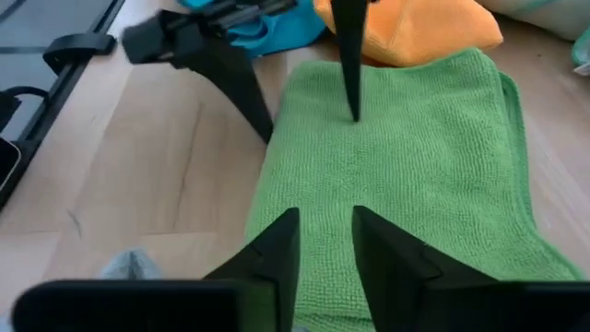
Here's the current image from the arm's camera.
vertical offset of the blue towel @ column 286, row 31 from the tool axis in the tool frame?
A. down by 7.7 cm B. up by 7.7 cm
B
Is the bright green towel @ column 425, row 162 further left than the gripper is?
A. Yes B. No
B
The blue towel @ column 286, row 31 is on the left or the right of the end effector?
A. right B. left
B
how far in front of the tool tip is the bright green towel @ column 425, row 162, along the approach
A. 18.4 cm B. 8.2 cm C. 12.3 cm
B
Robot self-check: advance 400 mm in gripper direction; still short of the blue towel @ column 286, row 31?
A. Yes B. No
B
